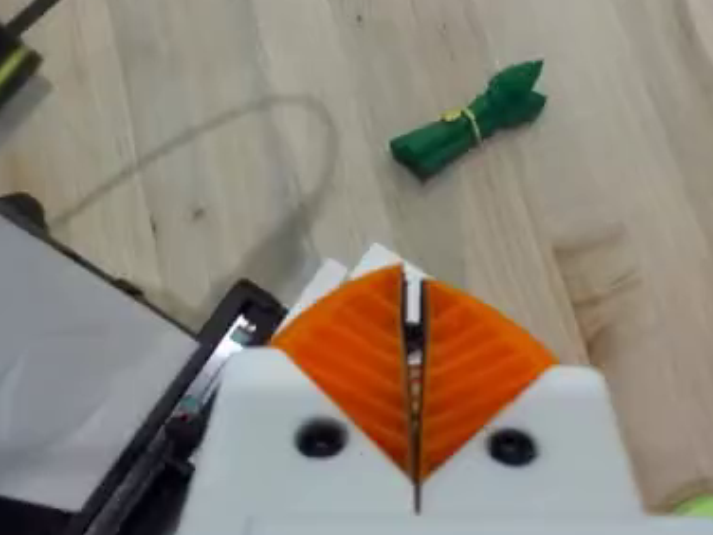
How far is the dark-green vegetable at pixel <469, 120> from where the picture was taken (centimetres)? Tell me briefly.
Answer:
Looks like 40.9 centimetres.
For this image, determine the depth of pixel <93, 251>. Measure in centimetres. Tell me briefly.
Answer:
Maybe 42.1 centimetres.
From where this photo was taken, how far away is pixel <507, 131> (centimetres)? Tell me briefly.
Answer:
42.9 centimetres.
